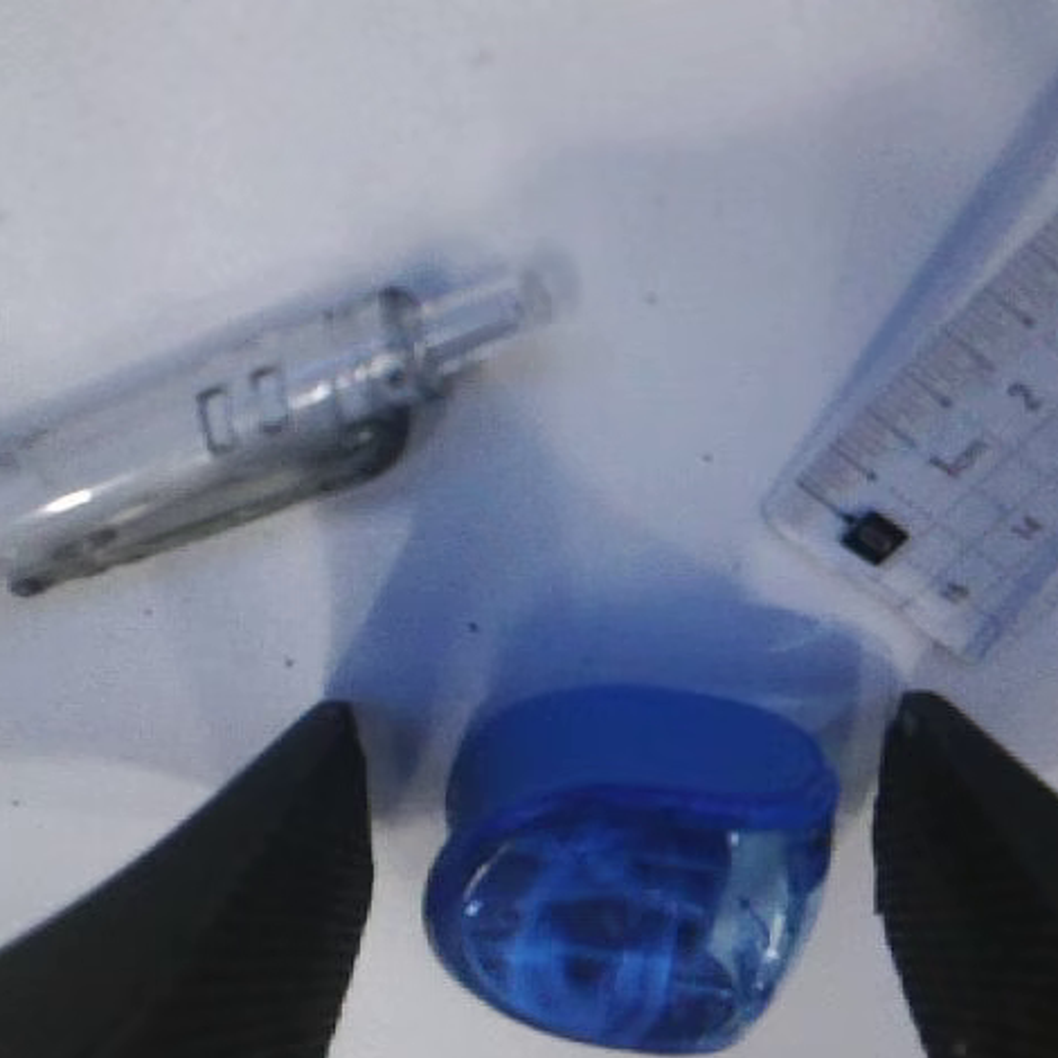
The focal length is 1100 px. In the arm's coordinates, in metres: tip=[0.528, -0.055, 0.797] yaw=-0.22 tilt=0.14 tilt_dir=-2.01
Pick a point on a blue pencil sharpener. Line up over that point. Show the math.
Blue pencil sharpener: pixel (626, 883)
Where the gripper would land: (617, 729)
Gap right in the picture ≈ 0.002 m
Gap up in the picture ≈ -0.003 m
Picture right, in the arm's axes = (cos(yaw), sin(yaw)) = (cos(-0.22), sin(-0.22)) = (0.976, -0.218)
Picture up, in the arm's axes = (-sin(yaw), cos(yaw)) = (0.218, 0.976)
Move = gap right * picture right + gap up * picture up = 0.002 * (0.976, -0.218) + (-0.003) * (0.218, 0.976) = (0.001, -0.003) m
Goal = tip + move = (0.528, -0.055) + (0.001, -0.003) = (0.529, -0.058) m
Distance to move = sqrt(0.001^2 + (-0.003)^2) = 0.003 m
Already lined up (within 0.02 m)? 0.003 < 0.02, so yes
